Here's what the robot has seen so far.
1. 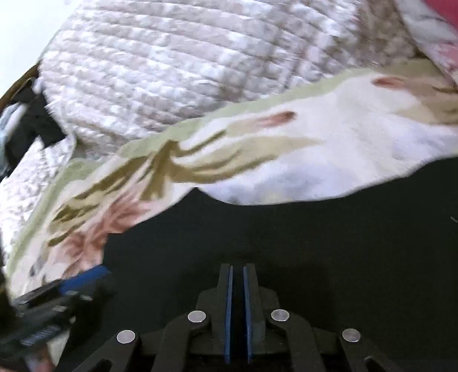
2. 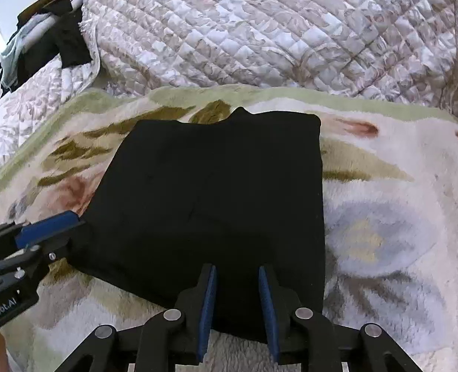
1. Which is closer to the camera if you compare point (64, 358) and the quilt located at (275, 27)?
point (64, 358)
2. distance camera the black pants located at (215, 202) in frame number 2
around 157 mm
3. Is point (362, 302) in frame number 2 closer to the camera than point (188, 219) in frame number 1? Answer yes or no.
yes
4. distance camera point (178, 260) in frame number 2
around 136 mm
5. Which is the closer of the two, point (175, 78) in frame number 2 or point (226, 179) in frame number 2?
point (226, 179) in frame number 2
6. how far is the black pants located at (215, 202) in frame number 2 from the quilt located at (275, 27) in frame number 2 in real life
around 327 mm
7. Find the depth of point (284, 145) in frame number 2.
around 177 mm
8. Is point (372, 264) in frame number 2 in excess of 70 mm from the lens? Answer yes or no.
yes
